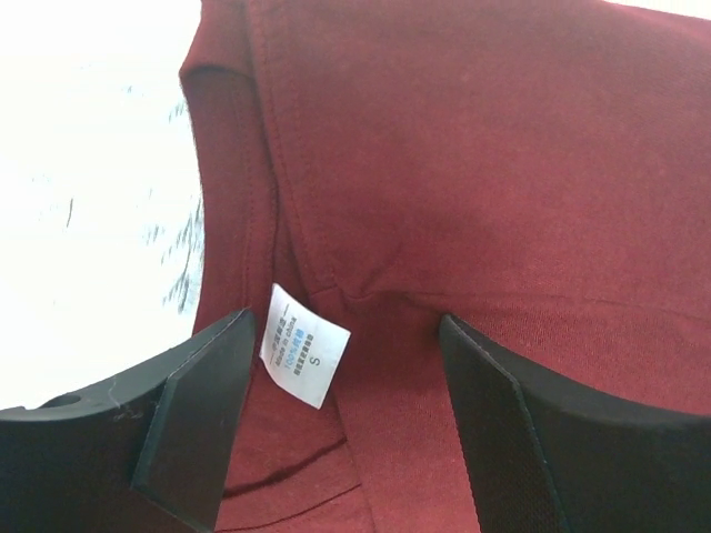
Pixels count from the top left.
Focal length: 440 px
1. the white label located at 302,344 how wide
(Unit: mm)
27 mm.
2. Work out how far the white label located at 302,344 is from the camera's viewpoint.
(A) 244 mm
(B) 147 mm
(B)
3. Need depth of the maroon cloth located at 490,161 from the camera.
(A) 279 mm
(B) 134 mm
(B)
